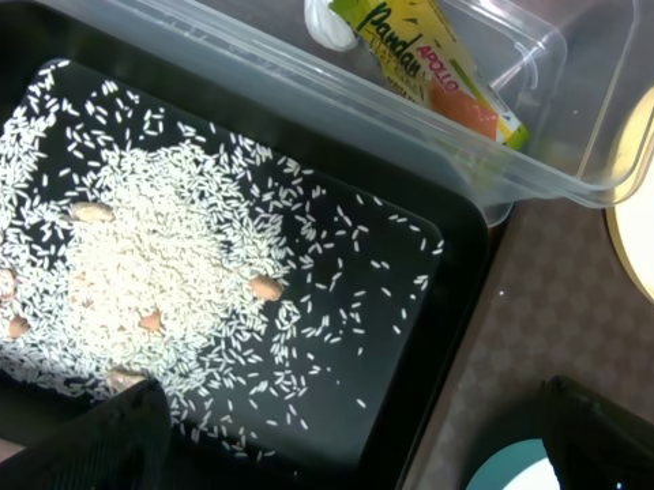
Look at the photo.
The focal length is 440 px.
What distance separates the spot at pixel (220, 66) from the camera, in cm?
19.6 cm
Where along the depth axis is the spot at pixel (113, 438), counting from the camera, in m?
0.077 m
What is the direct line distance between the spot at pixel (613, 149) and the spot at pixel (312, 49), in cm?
17.1 cm
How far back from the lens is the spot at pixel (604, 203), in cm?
16.7 cm
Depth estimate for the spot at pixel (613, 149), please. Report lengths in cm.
18.1 cm
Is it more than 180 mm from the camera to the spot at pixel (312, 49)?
yes
